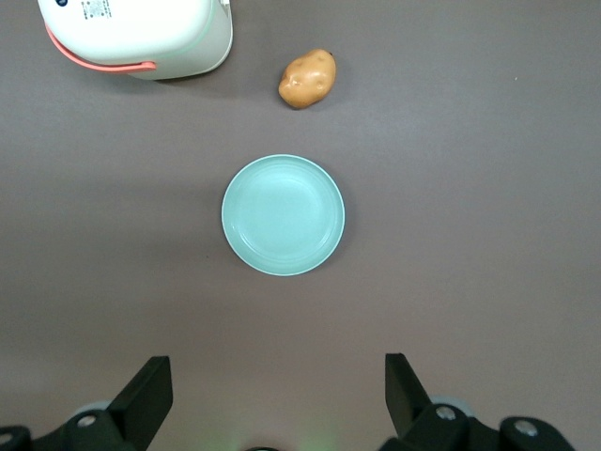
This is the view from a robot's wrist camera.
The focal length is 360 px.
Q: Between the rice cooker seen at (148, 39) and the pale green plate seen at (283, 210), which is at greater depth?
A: The pale green plate
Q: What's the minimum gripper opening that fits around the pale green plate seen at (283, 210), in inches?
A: Around 7.8 inches
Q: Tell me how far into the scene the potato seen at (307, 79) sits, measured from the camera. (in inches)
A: Around 20.2 inches
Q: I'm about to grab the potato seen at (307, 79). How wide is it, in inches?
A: Around 3.5 inches
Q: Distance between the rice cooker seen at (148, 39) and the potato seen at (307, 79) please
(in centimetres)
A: Around 21.0 centimetres
